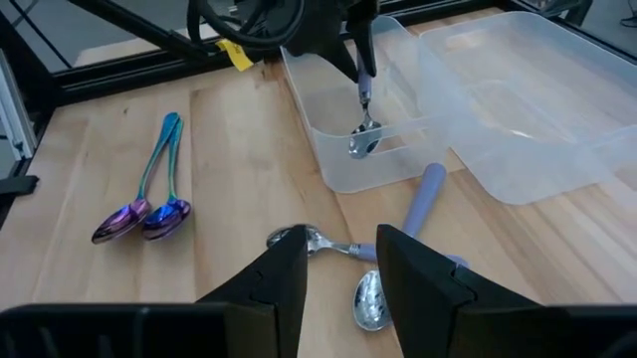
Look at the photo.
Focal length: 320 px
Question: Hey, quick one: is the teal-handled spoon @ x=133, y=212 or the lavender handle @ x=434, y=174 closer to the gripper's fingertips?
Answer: The lavender handle

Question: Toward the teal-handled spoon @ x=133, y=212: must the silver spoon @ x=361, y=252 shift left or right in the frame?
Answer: Left

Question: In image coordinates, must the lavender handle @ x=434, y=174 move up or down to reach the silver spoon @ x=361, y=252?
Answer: Down

